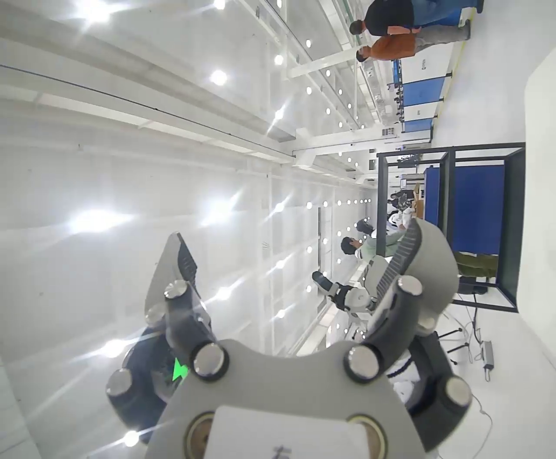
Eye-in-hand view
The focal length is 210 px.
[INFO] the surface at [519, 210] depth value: 105.9 cm
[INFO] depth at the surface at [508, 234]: 117.5 cm
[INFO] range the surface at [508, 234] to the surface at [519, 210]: 19.2 cm
